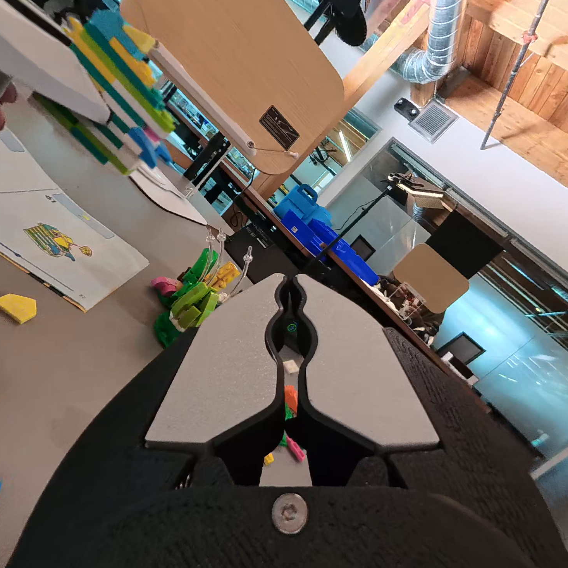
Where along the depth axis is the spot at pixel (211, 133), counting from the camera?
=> Around 3.74 meters.
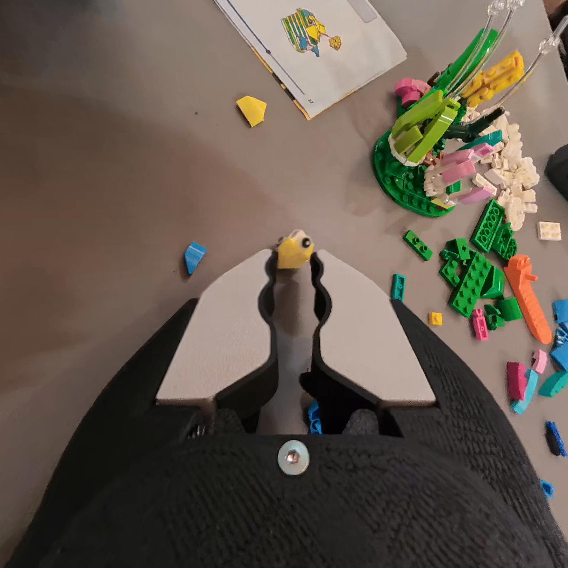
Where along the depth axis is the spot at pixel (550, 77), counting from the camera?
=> Around 0.28 meters.
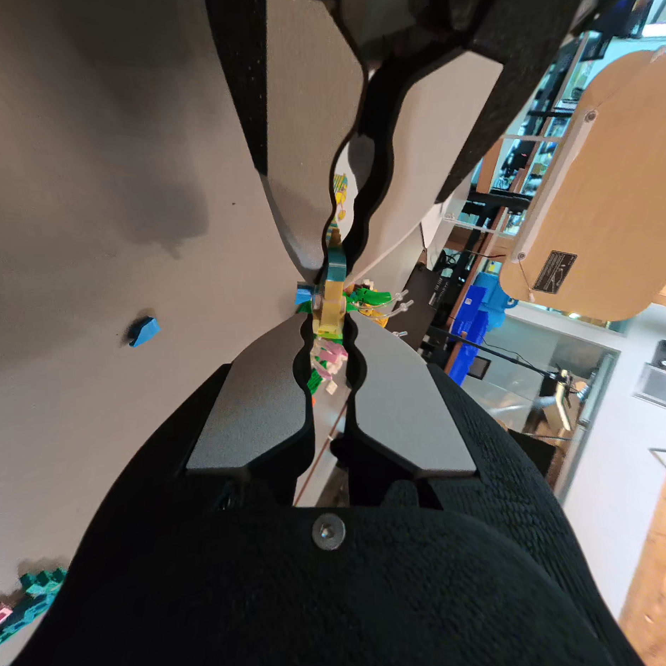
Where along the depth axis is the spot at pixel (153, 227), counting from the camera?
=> Around 0.13 meters.
